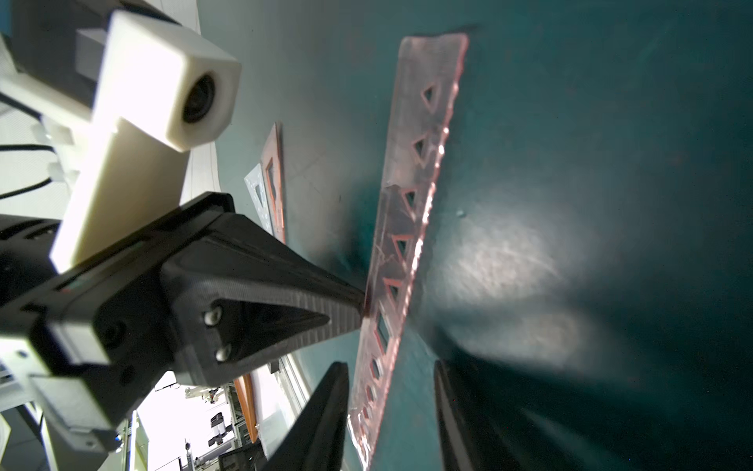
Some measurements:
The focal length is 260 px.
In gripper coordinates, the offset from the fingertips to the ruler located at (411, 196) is 1 cm right, 5 cm up and 3 cm forward.
